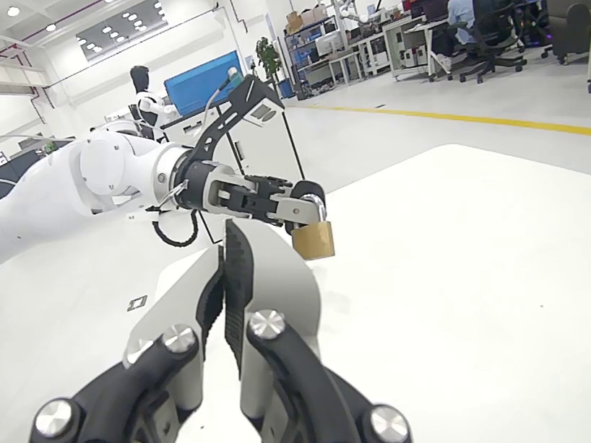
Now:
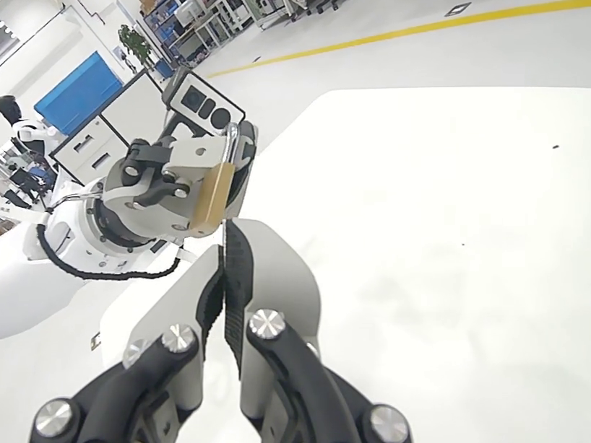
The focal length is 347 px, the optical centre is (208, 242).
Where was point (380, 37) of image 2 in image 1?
[518, 123]
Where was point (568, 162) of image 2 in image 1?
out of view
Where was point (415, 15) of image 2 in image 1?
[563, 114]
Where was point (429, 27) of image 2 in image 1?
[574, 130]
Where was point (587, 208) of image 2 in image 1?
out of view
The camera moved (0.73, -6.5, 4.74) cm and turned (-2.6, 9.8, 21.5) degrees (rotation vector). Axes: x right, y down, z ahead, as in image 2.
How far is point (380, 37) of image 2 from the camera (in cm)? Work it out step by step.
In image 1: (518, 123)
Lens distortion: too large to triangulate
Depth by eye ≈ 235.3 cm
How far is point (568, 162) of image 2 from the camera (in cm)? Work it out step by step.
In image 1: out of view, so can't triangulate
Depth by eye ≈ 25.4 cm
